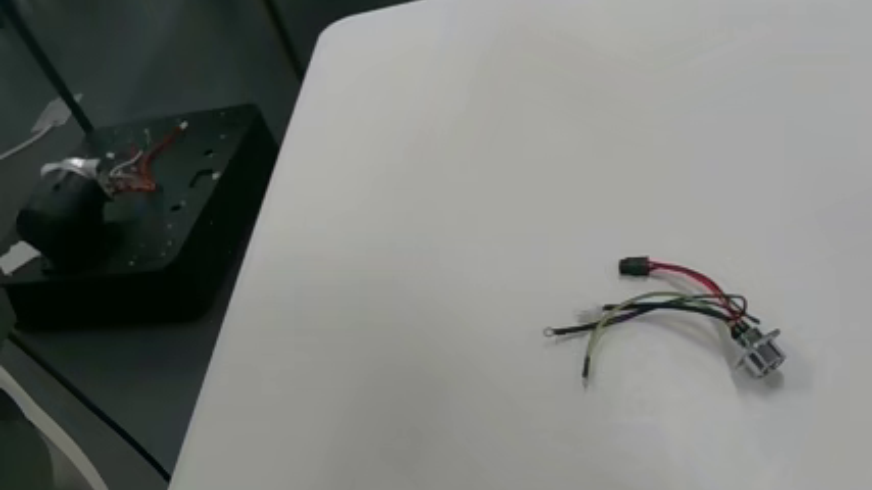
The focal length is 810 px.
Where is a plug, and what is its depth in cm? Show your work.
Pixel: (756, 356)
Opposite edges: (758, 329), (758, 376)
Apparent size = 376 − 329 = 47 px
Actual size ≈ 3.6 cm
Depth = focal length × actual size ÷ apparent size = 810 × 3.6 ÷ 47 = 62.0 cm
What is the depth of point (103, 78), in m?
2.982
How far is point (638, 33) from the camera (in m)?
0.978
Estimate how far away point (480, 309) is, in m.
0.709
